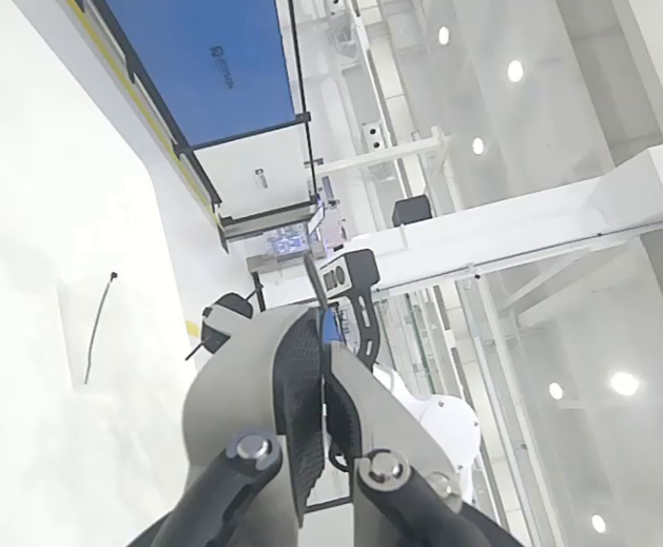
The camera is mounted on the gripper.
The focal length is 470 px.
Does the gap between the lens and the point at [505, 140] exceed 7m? Nope.
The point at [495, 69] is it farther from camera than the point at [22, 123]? Yep.
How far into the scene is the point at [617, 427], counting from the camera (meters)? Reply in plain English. The point at [617, 427] is at a depth of 3.62m.
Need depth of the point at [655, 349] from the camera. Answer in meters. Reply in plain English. Along the camera's viewing axis, the point at [655, 349] is 3.22m out.
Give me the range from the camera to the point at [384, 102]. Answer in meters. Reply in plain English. The z-distance from the camera to the point at [384, 102] is 5.17m.
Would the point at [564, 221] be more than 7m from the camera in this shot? Nope.
